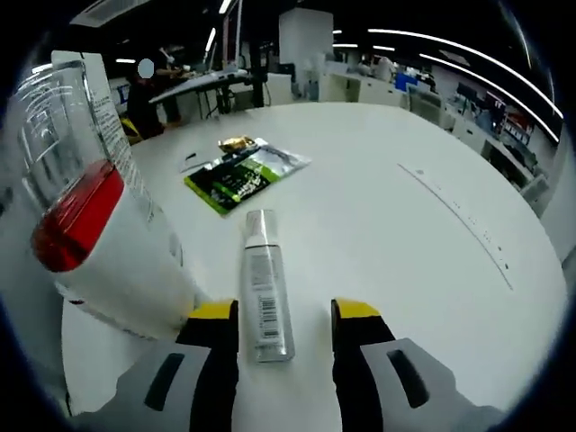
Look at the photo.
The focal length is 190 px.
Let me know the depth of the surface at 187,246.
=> about 17.6 centimeters
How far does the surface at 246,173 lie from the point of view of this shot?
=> about 25.6 centimeters
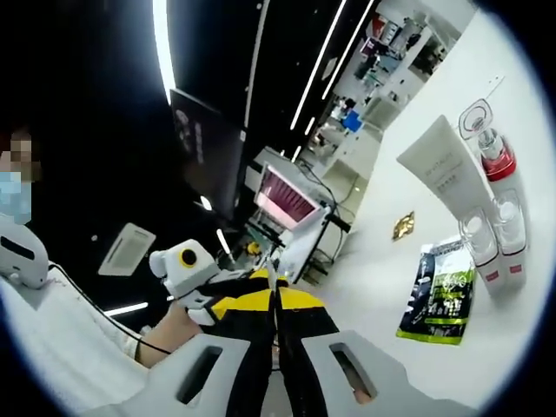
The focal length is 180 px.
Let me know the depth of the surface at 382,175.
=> about 64.4 centimeters
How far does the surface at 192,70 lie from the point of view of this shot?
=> about 167.0 centimeters
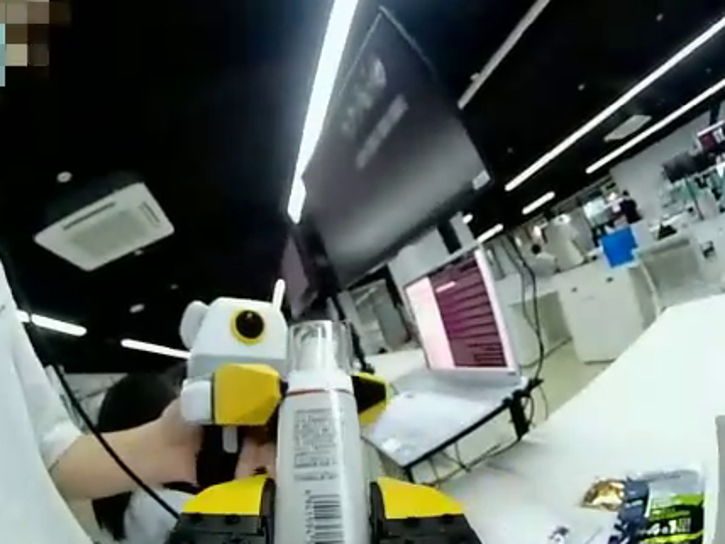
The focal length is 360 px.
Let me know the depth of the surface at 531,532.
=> about 32.1 centimeters
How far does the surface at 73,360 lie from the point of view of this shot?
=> about 360.1 centimeters
